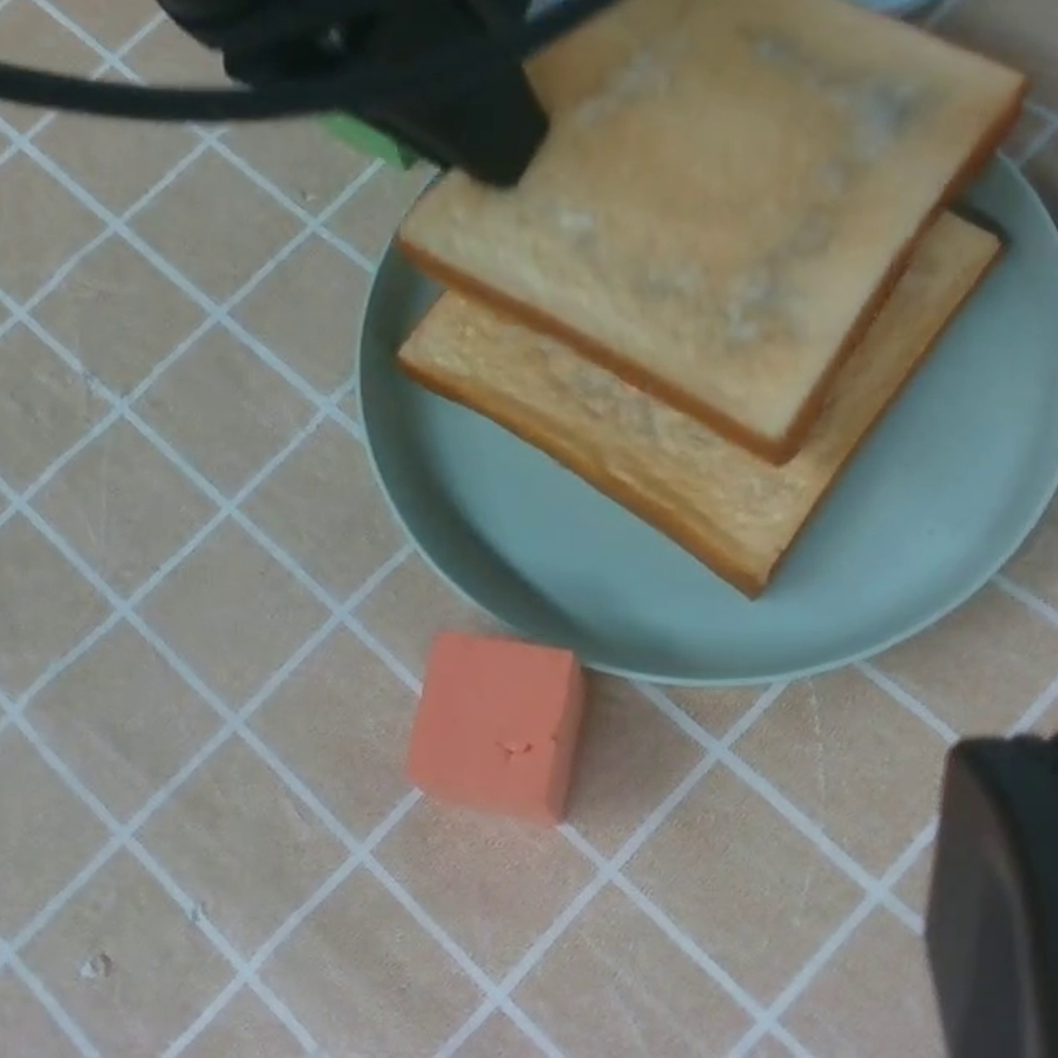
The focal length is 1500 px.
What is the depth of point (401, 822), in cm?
38.0
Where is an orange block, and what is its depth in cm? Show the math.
Pixel: (499, 716)
Opposite edges: (481, 808), (513, 640)
Span in pixels = sqrt((513 - 481)^2 + (808 - 640)^2) = 171 px
Physical span: about 4.0 cm
Distance = focal length * physical span / span in pixels = 1500 * 4.0 / 171 = 35.1 cm
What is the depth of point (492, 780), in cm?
34.5
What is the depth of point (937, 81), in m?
0.377
